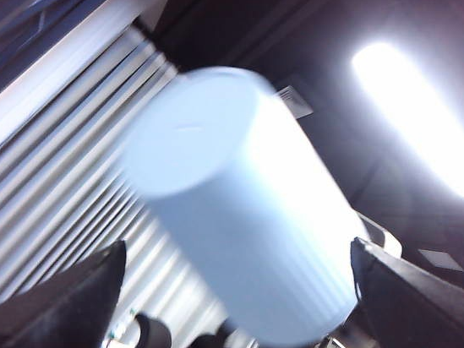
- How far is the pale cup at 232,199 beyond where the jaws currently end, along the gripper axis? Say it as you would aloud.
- Two centimetres.
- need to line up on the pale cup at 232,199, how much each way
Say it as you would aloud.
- Left: zero centimetres, up: one centimetre.
